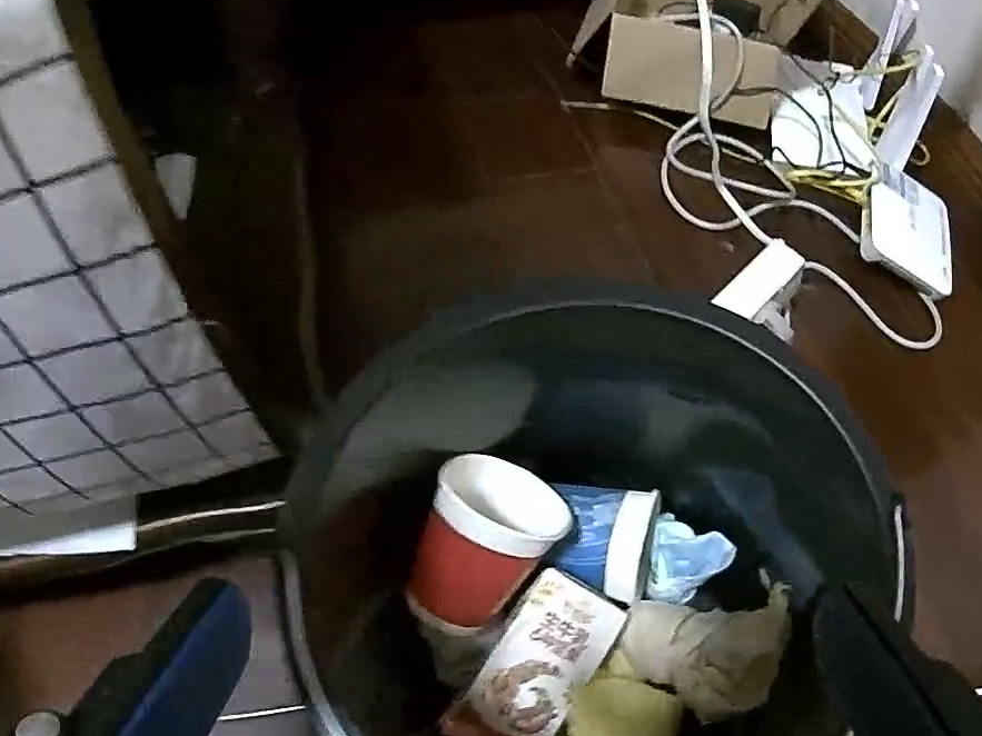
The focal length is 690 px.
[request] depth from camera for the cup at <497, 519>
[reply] Estimated at 34.4 cm.
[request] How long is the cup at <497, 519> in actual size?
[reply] 9.3 cm end to end.
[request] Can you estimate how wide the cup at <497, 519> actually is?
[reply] My estimate is 6.1 cm.
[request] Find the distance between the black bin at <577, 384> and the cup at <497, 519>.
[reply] 8.0 cm or so.
